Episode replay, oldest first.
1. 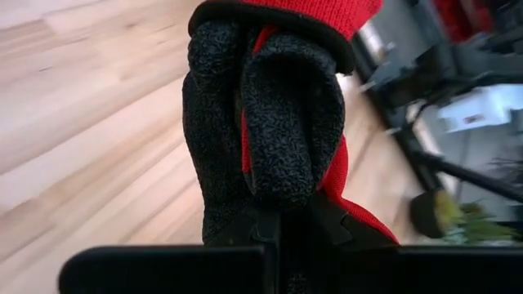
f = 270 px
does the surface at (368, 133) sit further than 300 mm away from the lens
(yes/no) yes
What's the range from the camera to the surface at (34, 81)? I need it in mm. roughly 206 mm
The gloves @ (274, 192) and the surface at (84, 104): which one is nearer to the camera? the gloves @ (274, 192)
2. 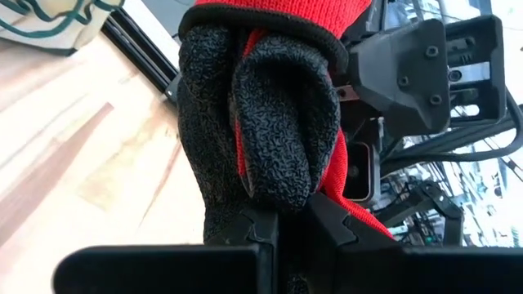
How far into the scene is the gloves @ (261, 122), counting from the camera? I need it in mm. roughly 87 mm
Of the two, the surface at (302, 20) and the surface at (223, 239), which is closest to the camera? the surface at (223, 239)
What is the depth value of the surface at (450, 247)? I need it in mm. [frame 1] roughly 36 mm
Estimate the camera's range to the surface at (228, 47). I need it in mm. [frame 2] roughly 92 mm
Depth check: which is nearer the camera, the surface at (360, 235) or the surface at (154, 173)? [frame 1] the surface at (360, 235)
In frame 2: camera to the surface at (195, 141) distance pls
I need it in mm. roughly 105 mm
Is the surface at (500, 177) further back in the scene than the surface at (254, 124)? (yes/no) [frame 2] yes
